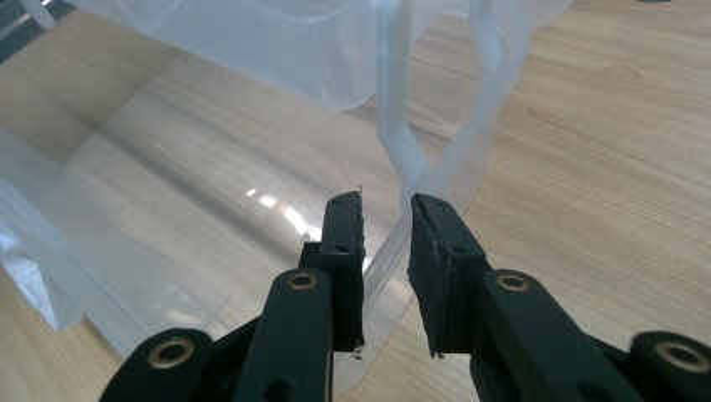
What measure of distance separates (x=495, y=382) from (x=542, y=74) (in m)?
0.248

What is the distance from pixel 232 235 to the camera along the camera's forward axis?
23.8 cm

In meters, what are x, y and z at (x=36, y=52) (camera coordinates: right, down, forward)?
(-0.359, -0.167, 0.408)

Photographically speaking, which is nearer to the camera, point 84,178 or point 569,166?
point 569,166

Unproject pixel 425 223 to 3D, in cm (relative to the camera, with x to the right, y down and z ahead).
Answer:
(1.7, 0.6, 9.0)

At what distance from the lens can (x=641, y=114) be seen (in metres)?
0.223

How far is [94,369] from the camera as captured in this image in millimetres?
211

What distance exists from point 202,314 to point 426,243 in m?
0.177

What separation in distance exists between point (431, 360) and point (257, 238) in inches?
4.97

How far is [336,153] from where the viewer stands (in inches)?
10.02

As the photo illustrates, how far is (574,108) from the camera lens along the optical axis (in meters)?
0.235

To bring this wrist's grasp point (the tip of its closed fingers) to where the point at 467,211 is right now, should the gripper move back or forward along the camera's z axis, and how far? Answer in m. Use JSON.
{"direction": "forward", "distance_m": 0.103}

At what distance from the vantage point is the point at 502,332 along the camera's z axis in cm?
6.1

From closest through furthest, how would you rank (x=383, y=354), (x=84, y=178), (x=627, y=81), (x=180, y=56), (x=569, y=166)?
(x=383, y=354)
(x=569, y=166)
(x=627, y=81)
(x=84, y=178)
(x=180, y=56)

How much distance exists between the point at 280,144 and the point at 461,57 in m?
0.152

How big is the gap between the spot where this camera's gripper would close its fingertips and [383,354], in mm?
103

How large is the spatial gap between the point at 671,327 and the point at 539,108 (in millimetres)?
143

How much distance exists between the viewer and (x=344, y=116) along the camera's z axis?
0.269 meters

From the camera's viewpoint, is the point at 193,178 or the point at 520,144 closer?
the point at 520,144

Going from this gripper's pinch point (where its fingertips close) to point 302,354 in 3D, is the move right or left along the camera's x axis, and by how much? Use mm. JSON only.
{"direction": "left", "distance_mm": 16}

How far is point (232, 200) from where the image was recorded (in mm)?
252

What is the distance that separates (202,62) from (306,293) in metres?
0.335

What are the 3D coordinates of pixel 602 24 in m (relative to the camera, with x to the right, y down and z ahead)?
(0.182, -0.129, 0.265)

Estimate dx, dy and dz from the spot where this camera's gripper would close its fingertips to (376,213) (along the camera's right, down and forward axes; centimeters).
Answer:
(0.4, 0.1, 11.3)

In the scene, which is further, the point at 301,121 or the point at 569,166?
the point at 301,121

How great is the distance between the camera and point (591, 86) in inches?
9.48

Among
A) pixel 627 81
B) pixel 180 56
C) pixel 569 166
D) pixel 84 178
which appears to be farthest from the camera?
pixel 180 56
